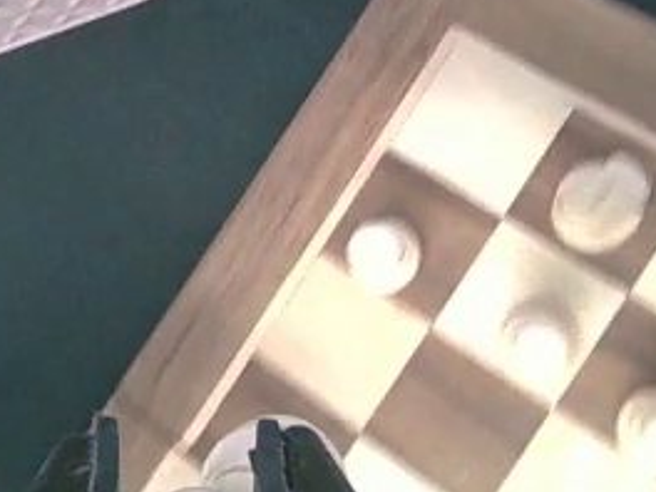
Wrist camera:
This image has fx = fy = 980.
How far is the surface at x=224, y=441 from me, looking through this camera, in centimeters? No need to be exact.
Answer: 24 centimeters
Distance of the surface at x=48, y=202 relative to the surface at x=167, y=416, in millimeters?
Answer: 78 millimeters
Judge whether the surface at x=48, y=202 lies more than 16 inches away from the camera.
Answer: No
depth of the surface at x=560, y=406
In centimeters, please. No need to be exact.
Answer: 23 centimeters
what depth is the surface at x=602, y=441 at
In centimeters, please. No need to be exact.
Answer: 22 centimeters
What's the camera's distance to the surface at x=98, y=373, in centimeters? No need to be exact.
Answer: 27 centimeters
